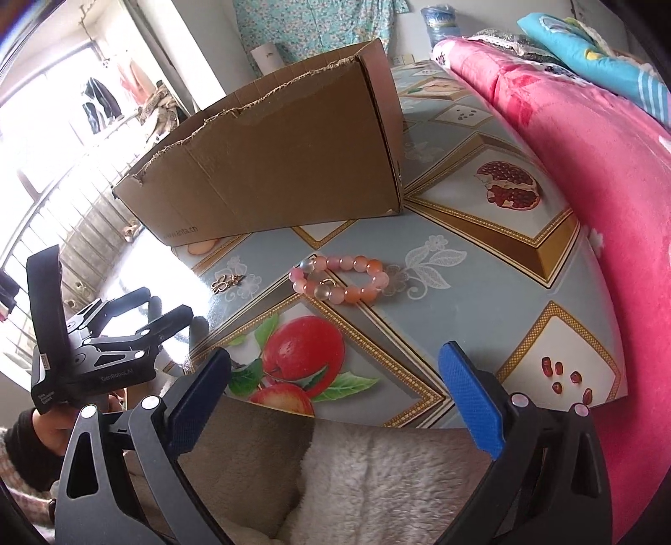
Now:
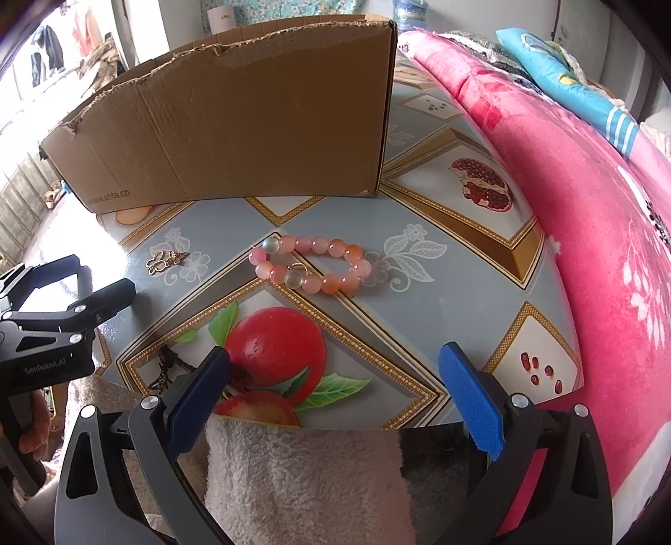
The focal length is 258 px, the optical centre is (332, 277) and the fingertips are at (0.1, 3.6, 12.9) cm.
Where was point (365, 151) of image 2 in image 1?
[378, 176]
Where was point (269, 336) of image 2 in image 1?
[299, 340]
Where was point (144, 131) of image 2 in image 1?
[198, 180]
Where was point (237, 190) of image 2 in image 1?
[282, 221]
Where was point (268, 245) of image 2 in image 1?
[305, 265]
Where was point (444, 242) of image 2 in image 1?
[464, 249]
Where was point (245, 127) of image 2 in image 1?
[275, 170]
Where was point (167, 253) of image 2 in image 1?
[228, 276]
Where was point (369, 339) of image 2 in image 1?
[382, 343]
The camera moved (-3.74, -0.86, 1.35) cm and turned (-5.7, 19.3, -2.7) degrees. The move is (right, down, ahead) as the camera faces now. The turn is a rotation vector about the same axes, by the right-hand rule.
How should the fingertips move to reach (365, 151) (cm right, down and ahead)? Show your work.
Match in image 1: (378, 176)
Lens distortion: small
With the camera's turn undone = (378, 176) rotated by (5.7, -19.3, 2.7) degrees = (296, 146)
Shift in x = 296 − 365 = -69 px
Pixels from centre = 296 − 332 = -36 px
Depth = (focal length × move right − pixels from centre × move ahead) ÷ shift = (258 × (-3.74) − (-36) × 1.35) ÷ (-69) = (-964.92 − (-48.6)) ÷ (-69) = -916.32 ÷ (-69) = 13.3 cm
Right of the camera ≈ 1.8 cm
Down from the camera ≈ -7.1 cm
From the fingertips = (right, down, depth) − fingertips = (1.8, -7.1, 13.3) − (0.1, 3.6, 12.9) = (1.7, -10.7, 0.4) cm
Would the fingertips close on that exact spot? no
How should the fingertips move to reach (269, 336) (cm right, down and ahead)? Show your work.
Match in image 1: (299, 340)
Lens distortion: small
With the camera's turn undone = (299, 340) rotated by (5.7, -19.3, 2.7) degrees = (202, 315)
Shift in x = 202 − 269 = -67 px
Pixels from centre = 202 − 332 = -130 px
Depth = (focal length × move right − pixels from centre × move ahead) ÷ shift = (258 × (-3.74) − (-130) × 1.35) ÷ (-67) = (-964.92 − (-175.5)) ÷ (-67) = -789.42 ÷ (-67) = 11.8 cm
Right of the camera ≈ -3.0 cm
Down from the camera ≈ 2.8 cm
From the fingertips = (right, down, depth) − fingertips = (-3.0, 2.8, 11.8) − (0.1, 3.6, 12.9) = (-3.1, -0.8, -1.1) cm
Would the fingertips close on that exact spot? maybe
